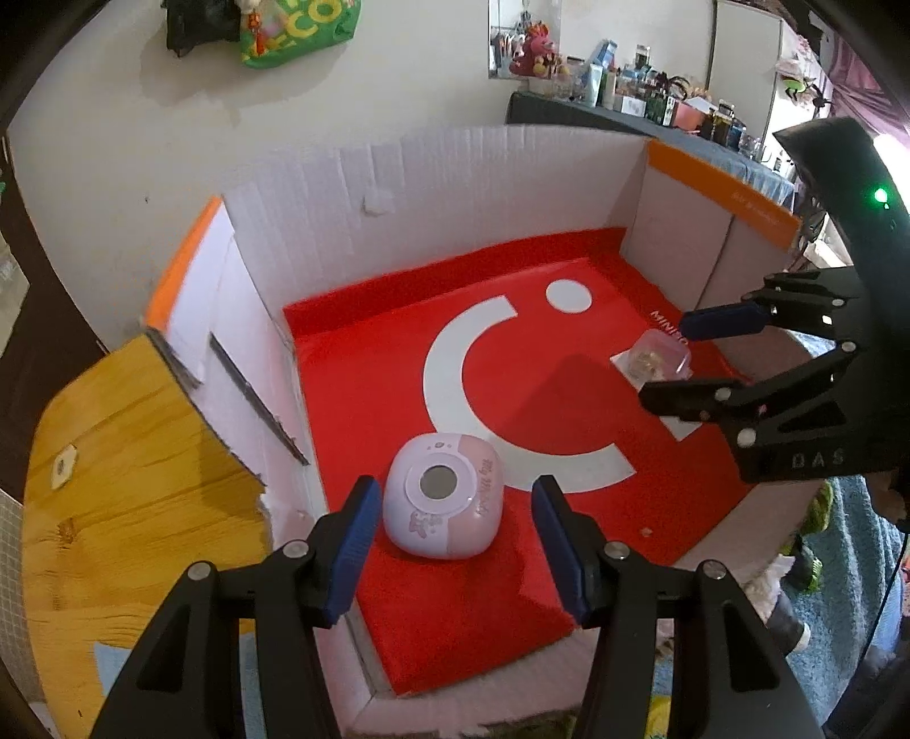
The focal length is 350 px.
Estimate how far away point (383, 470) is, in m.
0.157
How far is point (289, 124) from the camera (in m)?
0.763
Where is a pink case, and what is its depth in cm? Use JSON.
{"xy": [441, 502], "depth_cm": 12.3}
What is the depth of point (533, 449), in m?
0.159
